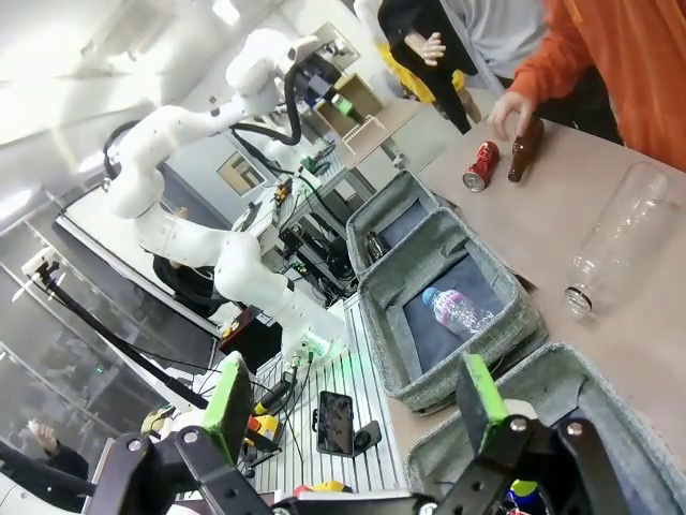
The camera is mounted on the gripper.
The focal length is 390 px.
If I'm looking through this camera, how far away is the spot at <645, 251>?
41 centimetres
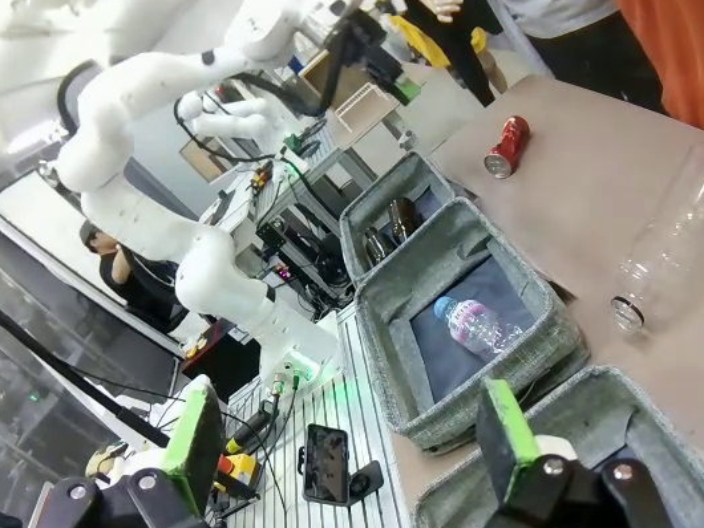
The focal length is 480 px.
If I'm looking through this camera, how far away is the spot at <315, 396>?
103 centimetres
